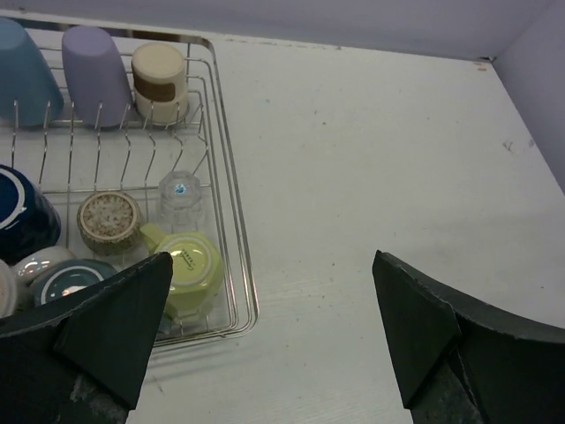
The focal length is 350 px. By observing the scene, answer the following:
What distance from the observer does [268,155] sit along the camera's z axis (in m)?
0.558

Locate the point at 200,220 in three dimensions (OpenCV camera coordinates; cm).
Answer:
(-12.1, 0.8, 47.9)

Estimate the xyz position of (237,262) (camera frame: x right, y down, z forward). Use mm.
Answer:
(-68, 65, 469)

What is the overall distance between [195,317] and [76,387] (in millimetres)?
341

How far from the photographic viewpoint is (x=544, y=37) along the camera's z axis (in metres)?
0.812

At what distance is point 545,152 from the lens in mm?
815

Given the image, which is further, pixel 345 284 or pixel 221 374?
pixel 345 284

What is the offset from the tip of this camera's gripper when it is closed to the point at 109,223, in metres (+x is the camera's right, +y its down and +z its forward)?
(-0.189, -0.015, 0.230)

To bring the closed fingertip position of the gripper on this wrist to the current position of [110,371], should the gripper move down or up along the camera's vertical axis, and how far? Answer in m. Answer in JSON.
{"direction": "down", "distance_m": 0.021}

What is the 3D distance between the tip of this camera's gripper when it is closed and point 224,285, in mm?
320

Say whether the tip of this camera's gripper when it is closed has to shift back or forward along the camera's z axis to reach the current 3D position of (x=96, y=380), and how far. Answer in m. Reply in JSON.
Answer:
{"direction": "back", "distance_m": 0.056}

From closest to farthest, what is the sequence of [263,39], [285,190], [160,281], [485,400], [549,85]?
[485,400], [160,281], [285,190], [263,39], [549,85]

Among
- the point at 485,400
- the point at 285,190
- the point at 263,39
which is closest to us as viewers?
the point at 485,400

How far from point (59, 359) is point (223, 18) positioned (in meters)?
0.716

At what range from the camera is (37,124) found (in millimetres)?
441

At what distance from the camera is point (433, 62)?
80.8 cm

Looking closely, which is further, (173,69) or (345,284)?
(345,284)

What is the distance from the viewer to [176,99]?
463mm

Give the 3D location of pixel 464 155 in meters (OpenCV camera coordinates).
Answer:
(0.360, -0.120, 0.696)

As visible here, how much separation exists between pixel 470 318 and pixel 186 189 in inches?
13.95

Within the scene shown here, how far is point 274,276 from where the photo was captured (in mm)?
475

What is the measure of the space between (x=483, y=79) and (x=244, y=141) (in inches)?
25.85

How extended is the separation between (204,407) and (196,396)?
15 millimetres

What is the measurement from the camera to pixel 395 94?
714 mm

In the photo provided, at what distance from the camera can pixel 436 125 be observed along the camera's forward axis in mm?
709

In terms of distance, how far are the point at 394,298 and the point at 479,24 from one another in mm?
933
